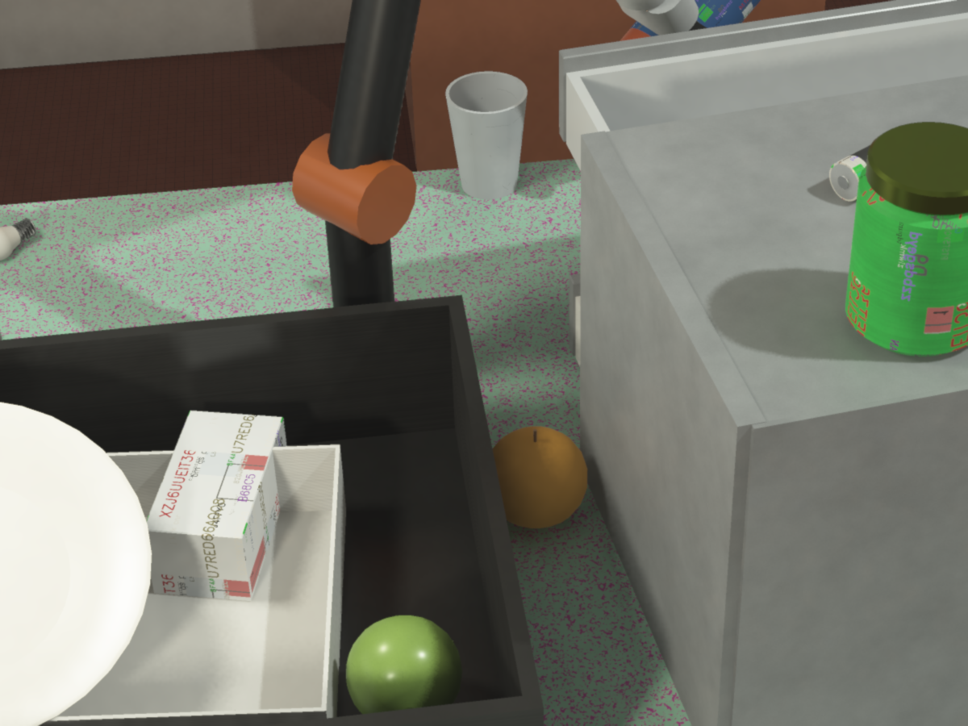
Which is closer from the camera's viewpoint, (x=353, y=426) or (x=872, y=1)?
(x=353, y=426)

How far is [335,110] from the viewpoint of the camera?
4.615 ft

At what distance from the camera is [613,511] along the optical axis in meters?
1.393

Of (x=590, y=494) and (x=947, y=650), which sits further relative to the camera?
(x=590, y=494)

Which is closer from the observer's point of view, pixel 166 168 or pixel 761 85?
pixel 761 85

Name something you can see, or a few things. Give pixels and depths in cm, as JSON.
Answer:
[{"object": "box", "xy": [216, 506], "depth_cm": 135.4}, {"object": "bulb", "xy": [14, 236], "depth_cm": 169.7}]

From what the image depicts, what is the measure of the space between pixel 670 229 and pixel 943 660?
0.314 meters

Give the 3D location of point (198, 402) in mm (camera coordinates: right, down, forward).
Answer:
(-210, 29, 1463)

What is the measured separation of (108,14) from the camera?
3.183 m

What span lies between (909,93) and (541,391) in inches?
15.05

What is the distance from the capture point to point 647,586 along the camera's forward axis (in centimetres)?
133.2

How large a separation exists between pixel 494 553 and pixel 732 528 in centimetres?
18.6

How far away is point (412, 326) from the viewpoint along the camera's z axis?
4.739 feet

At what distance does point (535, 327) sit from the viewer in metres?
1.610

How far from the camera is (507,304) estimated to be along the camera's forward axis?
163.5cm

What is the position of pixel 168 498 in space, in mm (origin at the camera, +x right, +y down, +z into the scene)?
(-216, 93, 1361)

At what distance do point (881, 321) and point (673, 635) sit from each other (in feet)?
0.946

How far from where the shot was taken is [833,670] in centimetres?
120.4
